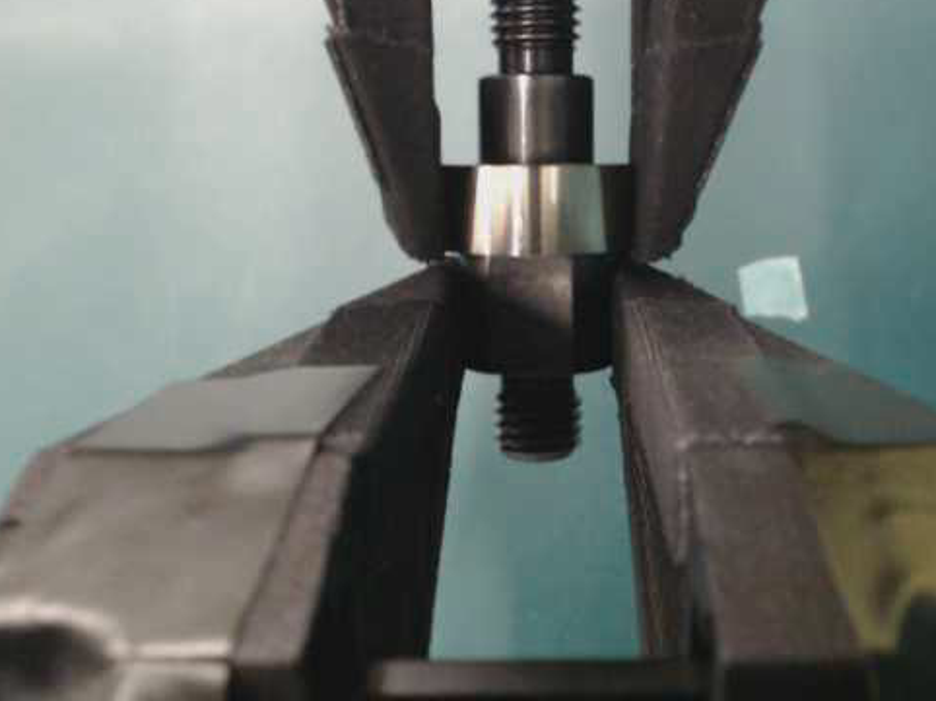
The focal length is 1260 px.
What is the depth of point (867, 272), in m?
0.233
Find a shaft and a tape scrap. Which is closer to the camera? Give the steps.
Shaft: pixel (536, 0), depth ≈ 15.3 cm
Tape scrap: pixel (775, 286), depth ≈ 23.4 cm
Depths: 15.3 < 23.4
Closer: shaft
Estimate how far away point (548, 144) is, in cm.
15.3
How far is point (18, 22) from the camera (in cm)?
29.1
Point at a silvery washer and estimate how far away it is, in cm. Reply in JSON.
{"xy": [529, 210], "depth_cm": 14.9}
